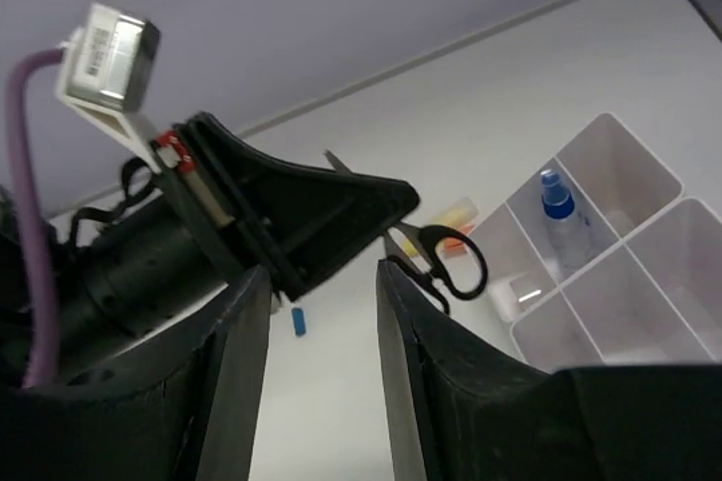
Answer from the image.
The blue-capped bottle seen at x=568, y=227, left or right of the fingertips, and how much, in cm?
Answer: 18.5 cm to the right
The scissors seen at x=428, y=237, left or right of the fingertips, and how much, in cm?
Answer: 5.3 cm to the right
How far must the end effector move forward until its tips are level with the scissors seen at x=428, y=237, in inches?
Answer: 3.6 in
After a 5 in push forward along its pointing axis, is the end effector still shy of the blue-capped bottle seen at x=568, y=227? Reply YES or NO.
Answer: YES
